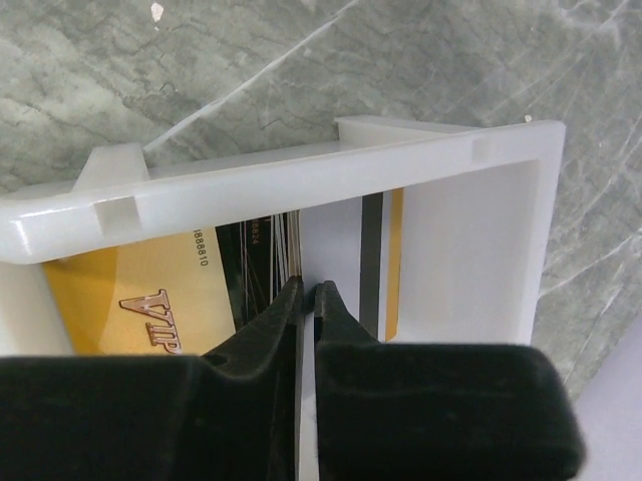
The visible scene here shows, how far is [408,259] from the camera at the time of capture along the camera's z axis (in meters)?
0.182

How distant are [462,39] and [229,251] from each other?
0.145 meters

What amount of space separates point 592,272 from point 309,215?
0.260 meters

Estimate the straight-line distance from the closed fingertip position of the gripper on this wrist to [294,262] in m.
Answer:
0.019

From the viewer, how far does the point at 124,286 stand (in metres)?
0.134

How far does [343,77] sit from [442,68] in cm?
5.3

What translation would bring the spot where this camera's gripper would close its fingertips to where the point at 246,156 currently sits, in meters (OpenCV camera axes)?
(-0.029, -0.049, 0.005)

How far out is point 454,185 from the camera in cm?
14.7

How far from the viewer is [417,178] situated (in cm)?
9.9

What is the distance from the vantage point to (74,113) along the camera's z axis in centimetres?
12.8

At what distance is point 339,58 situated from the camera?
0.162 meters

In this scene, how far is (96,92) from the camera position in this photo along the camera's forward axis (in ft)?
0.424

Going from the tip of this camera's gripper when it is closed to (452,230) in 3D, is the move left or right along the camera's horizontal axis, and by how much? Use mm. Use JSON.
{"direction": "right", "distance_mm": 52}

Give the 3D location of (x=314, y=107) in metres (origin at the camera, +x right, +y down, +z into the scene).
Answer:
(-0.006, -0.054, 0.164)

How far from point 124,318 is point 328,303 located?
7.5 centimetres

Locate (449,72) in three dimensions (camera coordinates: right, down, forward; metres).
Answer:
(0.058, -0.079, 0.187)

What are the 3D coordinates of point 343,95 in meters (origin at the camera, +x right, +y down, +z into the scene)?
(0.006, -0.060, 0.167)

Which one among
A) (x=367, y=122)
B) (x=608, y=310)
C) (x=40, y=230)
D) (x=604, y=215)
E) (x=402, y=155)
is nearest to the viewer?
(x=40, y=230)

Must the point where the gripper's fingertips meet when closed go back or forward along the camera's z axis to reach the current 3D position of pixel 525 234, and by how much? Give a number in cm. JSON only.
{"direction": "back", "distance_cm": 2.1}

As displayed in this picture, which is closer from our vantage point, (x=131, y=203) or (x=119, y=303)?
(x=131, y=203)

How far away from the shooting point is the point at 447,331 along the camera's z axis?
0.172m

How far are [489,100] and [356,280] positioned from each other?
117 millimetres

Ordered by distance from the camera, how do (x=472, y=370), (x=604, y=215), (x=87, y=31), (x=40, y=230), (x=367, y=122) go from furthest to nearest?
(x=604, y=215) > (x=367, y=122) > (x=87, y=31) > (x=40, y=230) > (x=472, y=370)

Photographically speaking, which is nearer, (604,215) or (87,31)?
(87,31)

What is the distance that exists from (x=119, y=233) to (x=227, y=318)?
8.9cm

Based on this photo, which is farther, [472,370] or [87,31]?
[87,31]

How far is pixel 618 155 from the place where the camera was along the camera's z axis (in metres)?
0.270
